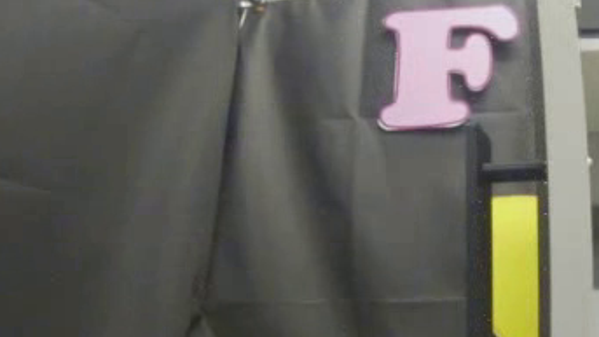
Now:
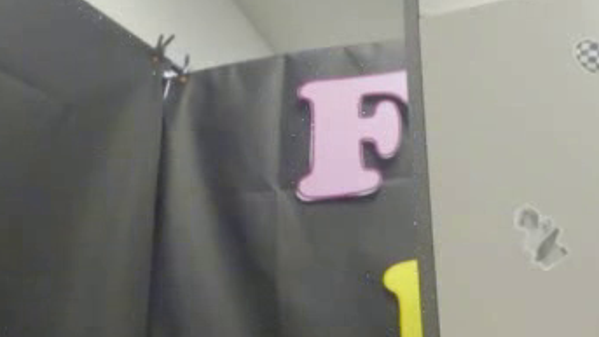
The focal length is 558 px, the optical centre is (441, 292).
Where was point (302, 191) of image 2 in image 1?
[385, 120]
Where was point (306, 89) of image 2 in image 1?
[392, 20]
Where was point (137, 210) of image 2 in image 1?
[206, 136]
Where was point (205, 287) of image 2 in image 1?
[275, 218]
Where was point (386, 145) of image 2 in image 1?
[476, 78]
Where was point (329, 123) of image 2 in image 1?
[415, 53]
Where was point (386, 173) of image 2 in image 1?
[475, 106]
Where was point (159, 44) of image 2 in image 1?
out of view
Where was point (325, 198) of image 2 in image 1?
[409, 128]
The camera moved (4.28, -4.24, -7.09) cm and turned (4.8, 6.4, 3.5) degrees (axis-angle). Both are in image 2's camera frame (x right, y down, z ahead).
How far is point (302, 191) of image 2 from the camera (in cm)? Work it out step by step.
Same point in image 1: (385, 120)
Lens distortion: too large to triangulate
Depth ≈ 116.4 cm
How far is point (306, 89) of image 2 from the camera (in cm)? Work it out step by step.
Same point in image 1: (392, 20)
Lens distortion: too large to triangulate
Depth ≈ 121.0 cm
